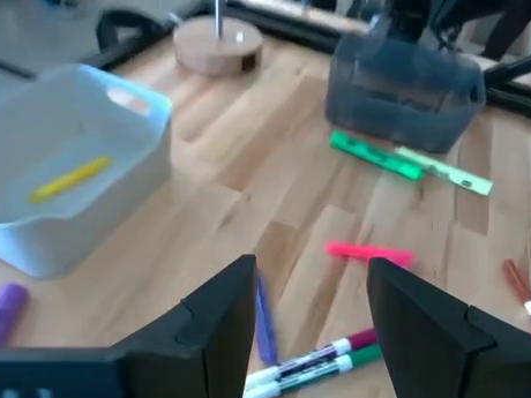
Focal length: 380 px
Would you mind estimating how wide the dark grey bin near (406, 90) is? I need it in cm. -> About 18 cm, judging by the image.
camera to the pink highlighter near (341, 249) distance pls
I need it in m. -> Its depth is about 0.37 m.
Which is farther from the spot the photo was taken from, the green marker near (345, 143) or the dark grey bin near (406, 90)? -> My answer is the dark grey bin.
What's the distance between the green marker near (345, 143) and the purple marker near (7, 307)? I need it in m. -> Just about 0.38 m.
